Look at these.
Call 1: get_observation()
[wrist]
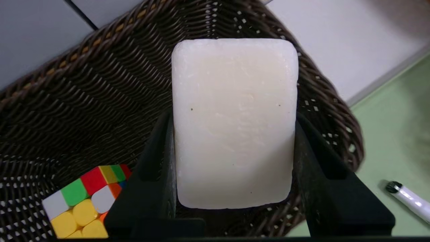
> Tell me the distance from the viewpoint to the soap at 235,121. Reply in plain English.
It's 4.3 inches away.
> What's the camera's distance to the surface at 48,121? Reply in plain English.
Around 7.6 inches.
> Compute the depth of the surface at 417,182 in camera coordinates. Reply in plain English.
Approximately 9.1 inches.
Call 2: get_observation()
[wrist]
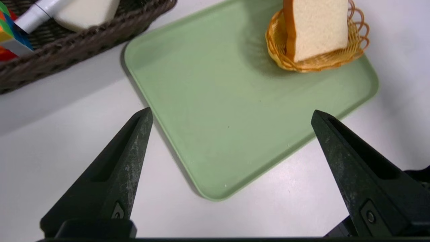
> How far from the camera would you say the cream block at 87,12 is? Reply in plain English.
10.7 inches, roughly.
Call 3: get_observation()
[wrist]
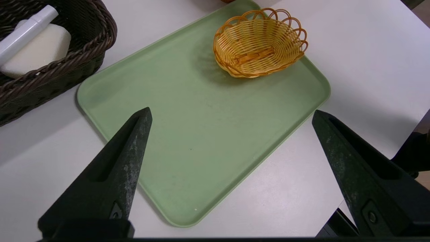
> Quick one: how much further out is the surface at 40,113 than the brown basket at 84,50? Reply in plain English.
The surface at 40,113 sits 2.5 inches further back.
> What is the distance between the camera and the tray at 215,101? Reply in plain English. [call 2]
Close to 13.2 inches.
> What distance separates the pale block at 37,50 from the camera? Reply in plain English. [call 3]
About 11.3 inches.
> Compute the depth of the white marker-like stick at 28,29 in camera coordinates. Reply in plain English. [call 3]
Depth: 11.0 inches.
